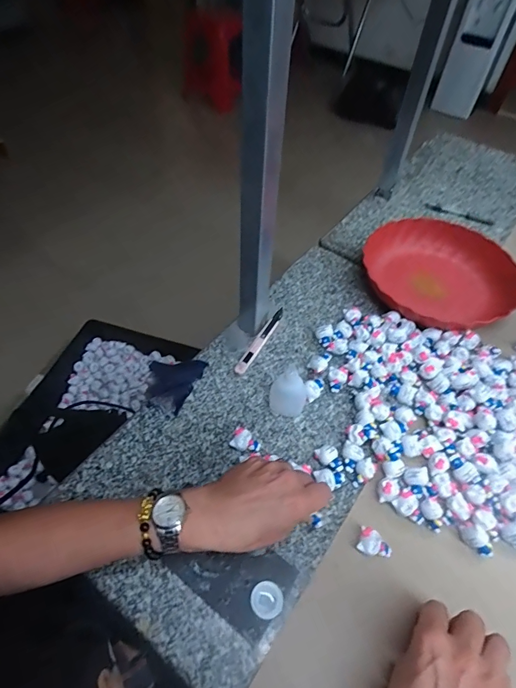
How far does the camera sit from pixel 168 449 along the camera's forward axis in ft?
1.551

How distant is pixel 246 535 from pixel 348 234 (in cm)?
57.0

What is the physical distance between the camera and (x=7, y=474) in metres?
0.765

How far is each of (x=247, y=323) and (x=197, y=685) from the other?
40.7cm

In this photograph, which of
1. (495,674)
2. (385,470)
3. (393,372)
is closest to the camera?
(495,674)

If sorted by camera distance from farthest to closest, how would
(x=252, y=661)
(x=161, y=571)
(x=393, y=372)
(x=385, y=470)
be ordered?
1. (x=393, y=372)
2. (x=385, y=470)
3. (x=161, y=571)
4. (x=252, y=661)

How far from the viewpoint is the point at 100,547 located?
33.4 centimetres

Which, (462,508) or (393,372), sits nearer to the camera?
(462,508)

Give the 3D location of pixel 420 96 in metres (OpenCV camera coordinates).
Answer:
(0.274, -0.417, 0.658)

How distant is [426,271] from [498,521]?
41.2 cm

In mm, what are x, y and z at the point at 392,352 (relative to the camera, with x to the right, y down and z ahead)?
(189, 12, 551)

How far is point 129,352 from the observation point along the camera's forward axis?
93.0 cm

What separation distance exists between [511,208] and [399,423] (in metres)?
0.608

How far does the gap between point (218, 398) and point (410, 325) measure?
0.999 feet

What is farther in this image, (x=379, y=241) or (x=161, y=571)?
(x=379, y=241)

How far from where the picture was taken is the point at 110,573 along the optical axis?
39.2 cm

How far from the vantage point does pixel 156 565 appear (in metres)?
0.399

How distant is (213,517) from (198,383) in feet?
0.690

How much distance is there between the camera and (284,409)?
0.506 meters

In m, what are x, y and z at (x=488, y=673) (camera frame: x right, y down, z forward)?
(0.171, 0.245, 0.290)

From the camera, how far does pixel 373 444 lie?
18.54 inches

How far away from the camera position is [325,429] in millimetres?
498
